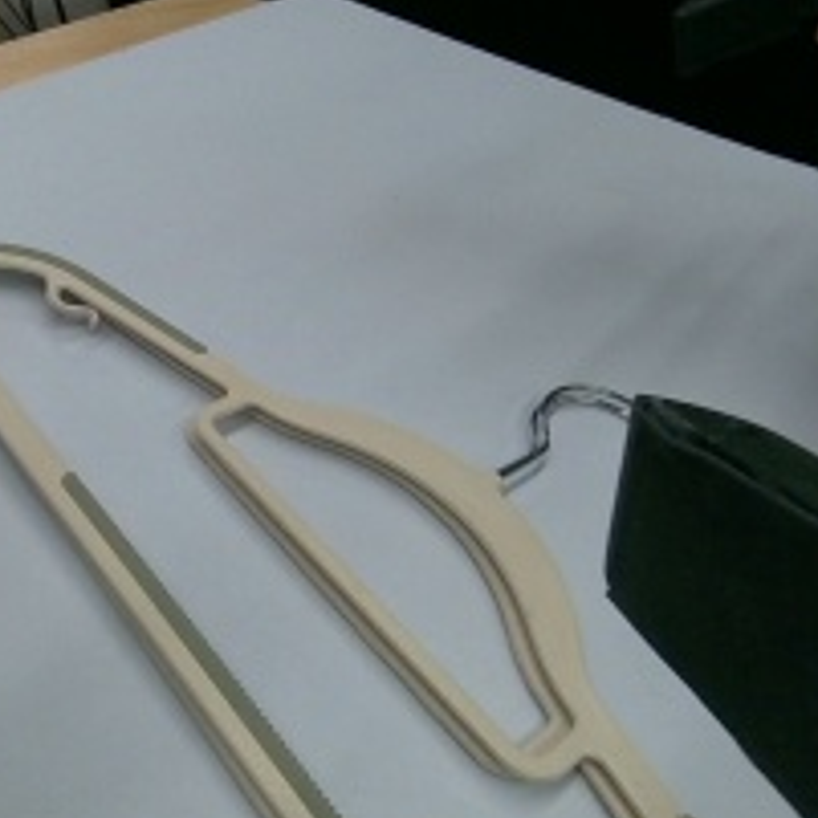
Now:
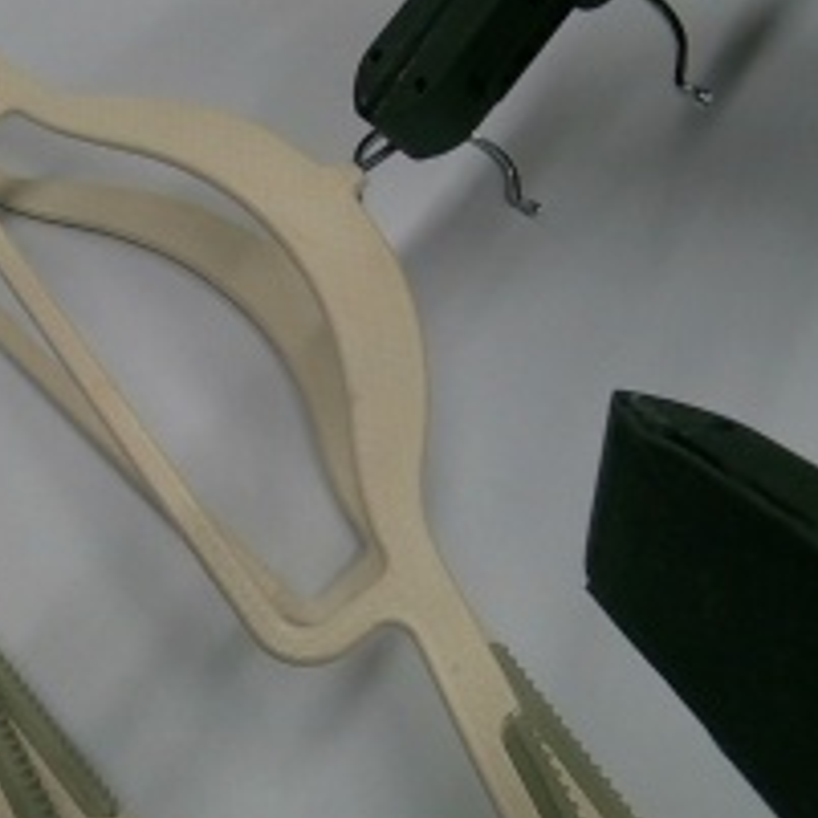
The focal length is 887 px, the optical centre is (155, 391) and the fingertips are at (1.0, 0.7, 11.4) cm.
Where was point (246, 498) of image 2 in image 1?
[462, 667]
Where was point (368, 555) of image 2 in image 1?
[555, 721]
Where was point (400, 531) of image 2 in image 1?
[578, 697]
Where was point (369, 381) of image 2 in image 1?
[537, 604]
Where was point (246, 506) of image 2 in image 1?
[462, 673]
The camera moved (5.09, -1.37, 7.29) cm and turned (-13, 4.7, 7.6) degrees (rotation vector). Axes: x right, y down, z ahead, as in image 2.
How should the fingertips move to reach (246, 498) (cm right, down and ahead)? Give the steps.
Same point in image 1: (462, 667)
Lens distortion: small
Without the rotation = (462, 667) rotated by (13, -4.7, -7.6) degrees = (391, 419)
Disparity in x = 391 - 246 = 145 px
Pixels from centre = 391 - 155 = 236 px
Depth = (focal length * move right - pixels from centre * move ahead) / disparity = (887 * 5.09 - 236 * 7.29) / 145 = (4514.83 - 1720.44) / 145 = 2794.39 / 145 = 19.3 cm
Right of the camera = (x - centre x) * depth / focal length = (246 - 155) * 19.3 / 887 = 2.0 cm
Down from the camera = (y - centre y) * depth / focal length = (498 - 391) * 19.3 / 887 = 2.3 cm
From the fingertips = (right, down, depth) - fingertips = (2.0, 2.3, 19.3) - (1.0, 0.7, 11.4) = (1.0, 1.6, 7.9) cm
Between the fingers? no
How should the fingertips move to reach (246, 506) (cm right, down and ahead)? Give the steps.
Same point in image 1: (462, 673)
Lens distortion: small
Without the rotation = (462, 673) rotated by (13, -4.7, -7.6) degrees = (392, 424)
Disparity in x = 392 - 246 = 146 px
Pixels from centre = 392 - 155 = 237 px
Depth = (focal length * move right - pixels from centre * move ahead) / disparity = (887 * 5.09 - 237 * 7.29) / 146 = (4514.83 - 1727.73) / 146 = 2787.1 / 146 = 19.1 cm
Right of the camera = (x - centre x) * depth / focal length = (246 - 155) * 19.1 / 887 = 2.0 cm
Down from the camera = (y - centre y) * depth / focal length = (506 - 391) * 19.1 / 887 = 2.5 cm
From the fingertips = (right, down, depth) - fingertips = (2.0, 2.5, 19.1) - (1.0, 0.7, 11.4) = (1.0, 1.8, 7.7) cm
Between the fingers? no
